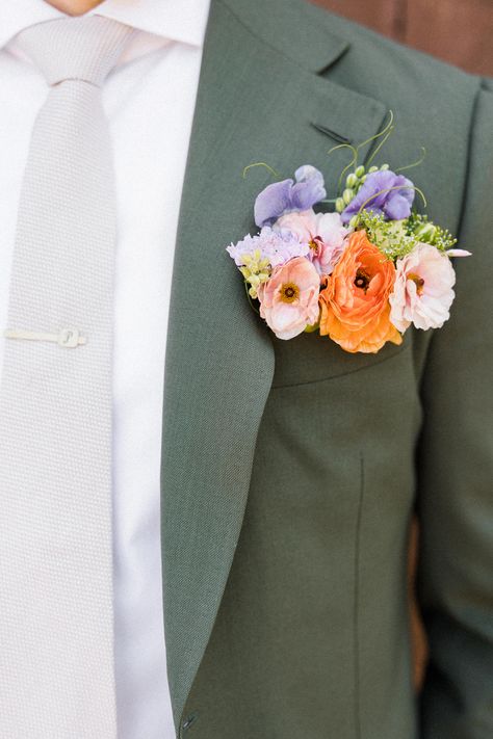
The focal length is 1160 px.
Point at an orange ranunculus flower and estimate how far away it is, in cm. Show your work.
Location: (359, 298)
Edge pixels: (358, 350), (361, 231)
Size in the image = √((361 − 358)² + (350 − 231)²) = 119 px
Real size ≈ 6.1 cm
Distance = focal length × real size ÷ size in the image = 1160 × 6.1 ÷ 119 = 59.5 cm
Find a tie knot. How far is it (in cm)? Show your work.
Location: (75, 48)
Edge pixels: (23, 50), (125, 44)
Size in the image = √((125 − 23)² + (50 − 44)²) = 102 px
Real size ≈ 5.7 cm
Distance = focal length × real size ÷ size in the image = 1160 × 5.7 ÷ 102 = 64.8 cm
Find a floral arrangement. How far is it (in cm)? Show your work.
Location: (347, 258)
Edge pixels: (227, 247), (453, 276)
Size in the image = √((453 − 227)² + (276 − 247)²) = 228 px
Real size ≈ 11.8 cm
Distance = focal length × real size ÷ size in the image = 1160 × 11.8 ÷ 228 = 60.0 cm
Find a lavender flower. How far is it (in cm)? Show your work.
Location: (268, 247)
Edge pixels: (226, 249), (307, 244)
Size in the image = √((307 − 226)² + (249 − 244)²) = 81 px
Real size ≈ 4.1 cm
Distance = focal length × real size ÷ size in the image = 1160 × 4.1 ÷ 81 = 58.7 cm
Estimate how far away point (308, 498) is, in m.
0.65
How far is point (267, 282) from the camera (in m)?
0.58
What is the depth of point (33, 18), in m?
0.65
